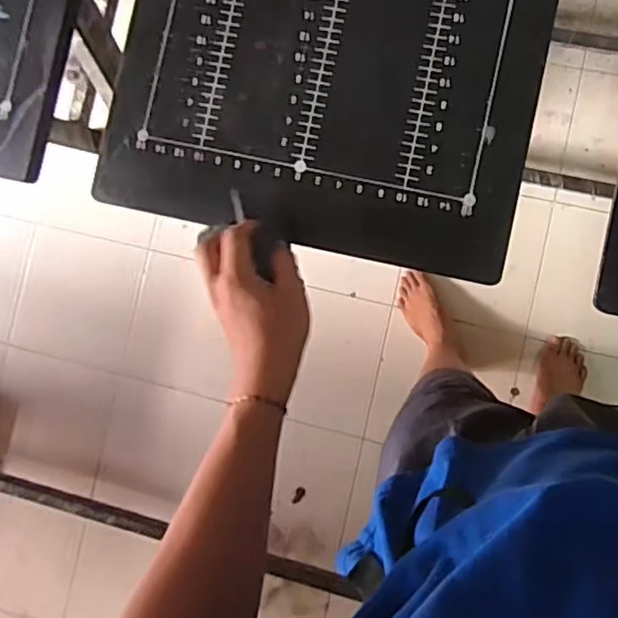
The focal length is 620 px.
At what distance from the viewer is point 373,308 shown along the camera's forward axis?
58.19 inches

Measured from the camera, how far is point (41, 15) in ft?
2.180

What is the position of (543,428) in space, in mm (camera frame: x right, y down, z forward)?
(234, 115, 592)

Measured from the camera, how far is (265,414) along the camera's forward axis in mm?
513

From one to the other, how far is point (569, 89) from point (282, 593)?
4.416 feet

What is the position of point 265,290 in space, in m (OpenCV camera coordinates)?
(-0.027, -0.020, 0.531)

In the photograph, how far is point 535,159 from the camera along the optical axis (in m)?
1.305

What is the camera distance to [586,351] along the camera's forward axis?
1289 millimetres

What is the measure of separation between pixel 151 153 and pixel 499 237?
13.42 inches

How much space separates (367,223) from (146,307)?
1.253m

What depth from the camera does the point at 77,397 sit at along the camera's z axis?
1.857m

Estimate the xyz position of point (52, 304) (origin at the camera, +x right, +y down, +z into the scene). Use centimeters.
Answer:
(-62.9, -3.6, 183.9)

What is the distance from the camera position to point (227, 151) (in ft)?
1.961

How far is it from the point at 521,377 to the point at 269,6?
103.3 centimetres

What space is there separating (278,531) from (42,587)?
2.498ft

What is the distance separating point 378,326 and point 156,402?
717 millimetres

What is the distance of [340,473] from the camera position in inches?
60.71

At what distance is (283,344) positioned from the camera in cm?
52.7
